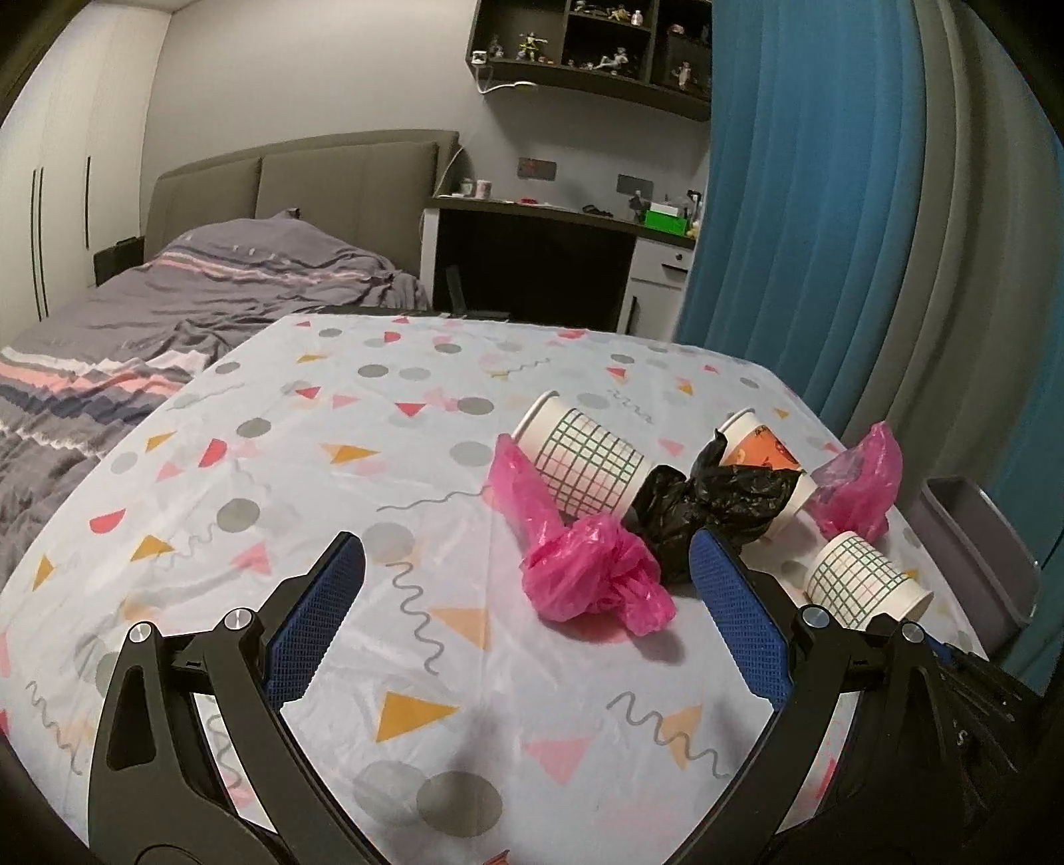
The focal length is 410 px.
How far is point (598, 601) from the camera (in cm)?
18.1
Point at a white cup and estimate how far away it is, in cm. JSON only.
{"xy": [592, 472], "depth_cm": 22.3}
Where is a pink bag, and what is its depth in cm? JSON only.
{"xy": [592, 565], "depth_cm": 17.2}
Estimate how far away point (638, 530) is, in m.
0.222
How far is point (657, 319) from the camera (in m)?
1.349
